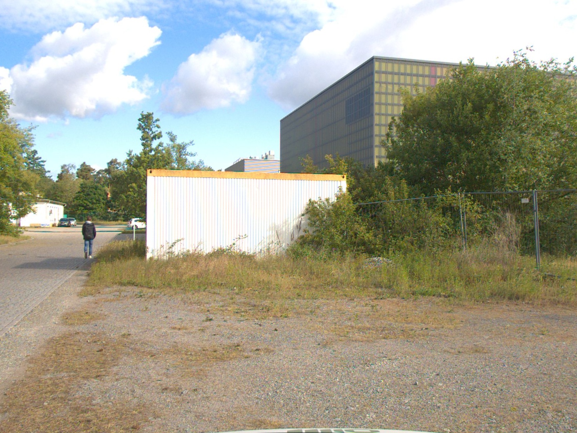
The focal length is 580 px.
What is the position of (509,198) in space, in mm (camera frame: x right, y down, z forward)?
(7076, -539, 18490)

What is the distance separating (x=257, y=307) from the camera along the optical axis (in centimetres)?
1000

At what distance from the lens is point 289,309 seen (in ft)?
31.2

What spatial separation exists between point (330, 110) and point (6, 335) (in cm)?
3548

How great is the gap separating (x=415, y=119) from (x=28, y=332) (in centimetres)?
1932

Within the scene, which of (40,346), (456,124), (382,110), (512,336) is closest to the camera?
(40,346)

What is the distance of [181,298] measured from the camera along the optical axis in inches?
428

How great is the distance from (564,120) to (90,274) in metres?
15.2

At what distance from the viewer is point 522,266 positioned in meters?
14.3

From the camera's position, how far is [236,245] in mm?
17416

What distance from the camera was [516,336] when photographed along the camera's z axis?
7364 mm

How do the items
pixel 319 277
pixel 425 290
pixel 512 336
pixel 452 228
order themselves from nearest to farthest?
pixel 512 336, pixel 425 290, pixel 319 277, pixel 452 228

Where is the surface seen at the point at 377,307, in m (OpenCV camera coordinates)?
(1.47, 1.44, 9.59)

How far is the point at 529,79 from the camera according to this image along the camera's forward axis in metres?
18.8

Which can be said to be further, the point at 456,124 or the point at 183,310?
the point at 456,124

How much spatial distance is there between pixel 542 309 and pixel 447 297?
1.85m

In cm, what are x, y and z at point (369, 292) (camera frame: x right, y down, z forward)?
(165, 148, 1191)

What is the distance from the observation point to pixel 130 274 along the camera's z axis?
14.3 meters

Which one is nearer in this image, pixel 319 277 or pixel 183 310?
pixel 183 310

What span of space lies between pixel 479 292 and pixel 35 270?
41.5ft

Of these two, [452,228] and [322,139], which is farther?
[322,139]

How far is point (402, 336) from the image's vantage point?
24.5 ft

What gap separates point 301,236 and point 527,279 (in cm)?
825
